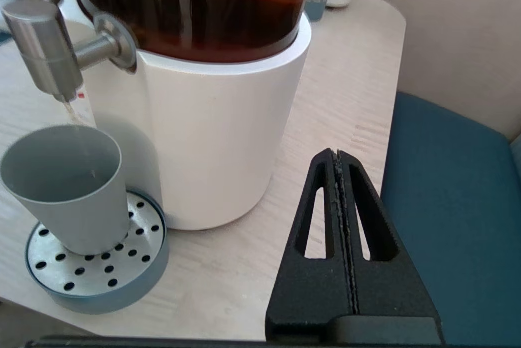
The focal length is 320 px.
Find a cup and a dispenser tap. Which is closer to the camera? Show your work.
Cup: pixel (61, 175), depth ≈ 27.5 cm
Dispenser tap: pixel (55, 59), depth ≈ 18.2 cm
Compare the depths: 18.2 < 27.5
Closer to the camera: dispenser tap
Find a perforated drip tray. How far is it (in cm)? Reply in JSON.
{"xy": [95, 283], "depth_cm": 28.9}
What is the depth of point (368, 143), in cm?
57.3
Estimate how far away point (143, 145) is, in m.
0.287
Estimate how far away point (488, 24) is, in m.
1.040
